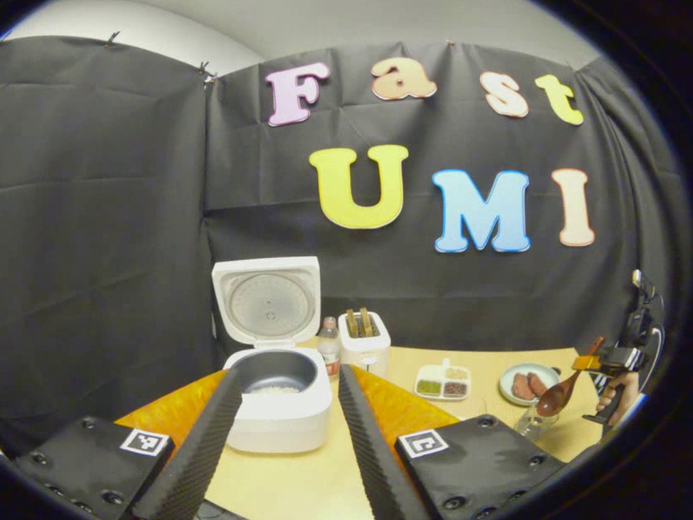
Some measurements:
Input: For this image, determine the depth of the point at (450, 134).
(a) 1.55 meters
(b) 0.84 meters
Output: (b) 0.84 meters
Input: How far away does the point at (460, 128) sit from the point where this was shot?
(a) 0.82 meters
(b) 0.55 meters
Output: (a) 0.82 meters
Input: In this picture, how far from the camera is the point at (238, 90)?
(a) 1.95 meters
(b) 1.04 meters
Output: (b) 1.04 meters
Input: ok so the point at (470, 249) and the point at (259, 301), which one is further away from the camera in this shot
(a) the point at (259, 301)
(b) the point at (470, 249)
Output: (b) the point at (470, 249)
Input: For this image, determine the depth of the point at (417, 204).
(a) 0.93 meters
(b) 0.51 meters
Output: (a) 0.93 meters
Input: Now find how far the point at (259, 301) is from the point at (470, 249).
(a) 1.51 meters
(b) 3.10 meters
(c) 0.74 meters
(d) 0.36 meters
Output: (c) 0.74 meters
